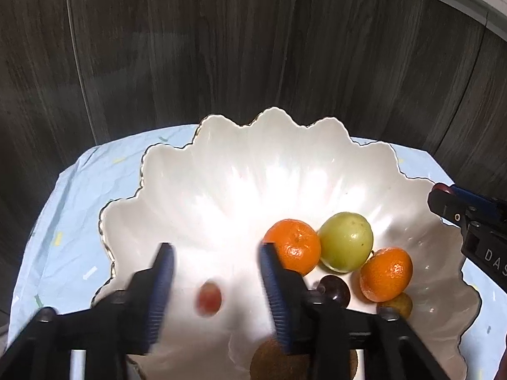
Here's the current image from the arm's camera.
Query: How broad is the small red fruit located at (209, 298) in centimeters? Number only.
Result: 1.8
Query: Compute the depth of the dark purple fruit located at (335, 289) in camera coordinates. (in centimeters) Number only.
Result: 15.4
